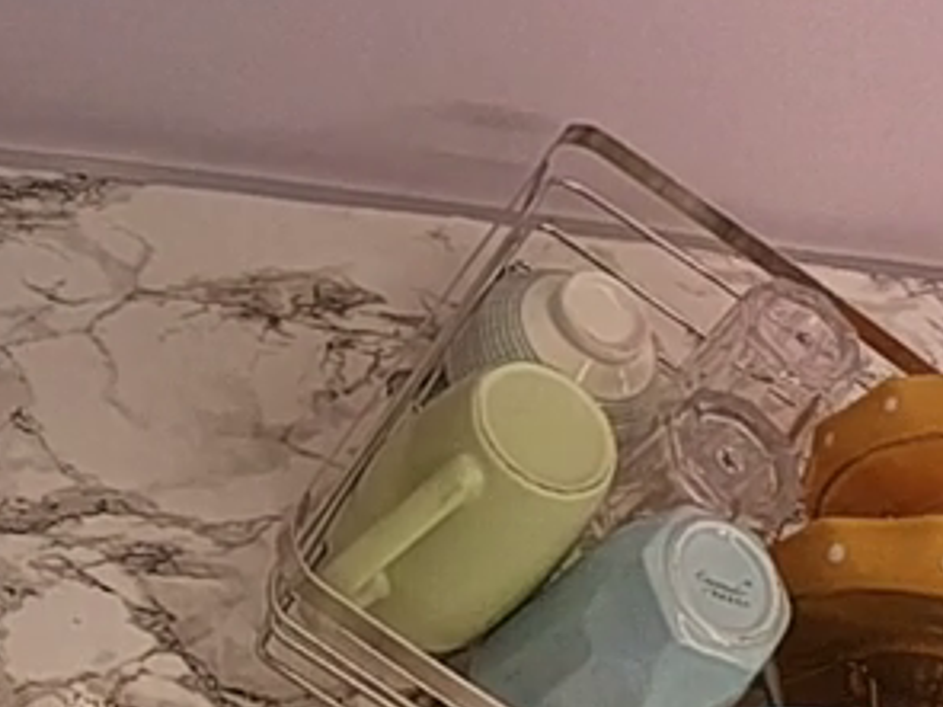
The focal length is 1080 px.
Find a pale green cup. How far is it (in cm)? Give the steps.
Position in the image: (487, 484)
Edge pixels: (388, 438), (560, 561)
Size in pixels = sqrt((560 - 388)^2 + (561 - 438)^2) = 211 px
Physical size ≈ 7.3 cm
Depth = focal length * physical size / size in pixels = 1080 * 7.3 / 211 = 37.4 cm
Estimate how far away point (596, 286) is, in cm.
48.8
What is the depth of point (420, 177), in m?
0.627
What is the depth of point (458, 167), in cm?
63.0
